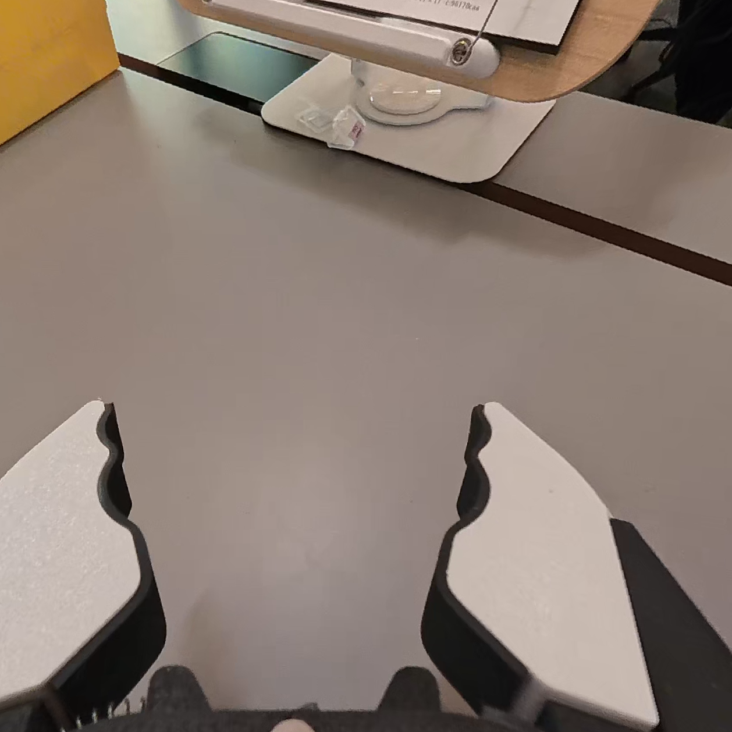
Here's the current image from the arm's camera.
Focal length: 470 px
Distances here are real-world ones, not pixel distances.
**Question:** I'm wondering how far point (291, 166) is from point (593, 702).
**Answer:** Somewhere around 419 millimeters.

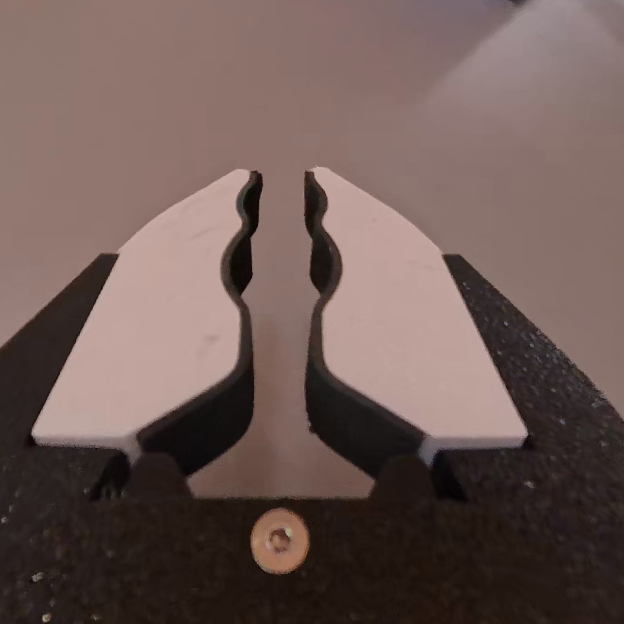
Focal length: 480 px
**Question:** I'm wondering how far point (21, 457) is from point (59, 459).
**Answer:** Somewhere around 5 millimeters.

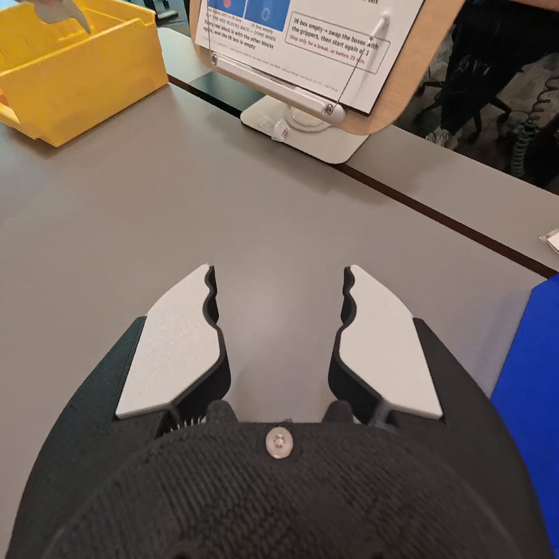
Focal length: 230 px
**Question:** I'm wondering how far point (287, 136) is from point (308, 380).
**Answer:** Somewhere around 401 millimeters.

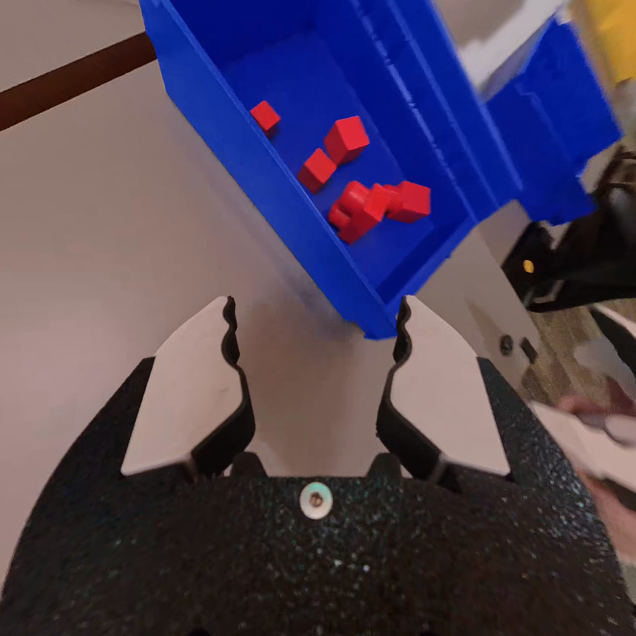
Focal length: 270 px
**Question:** I'm wondering how far point (238, 218) is from point (634, 165).
**Answer:** Somewhere around 1109 millimeters.

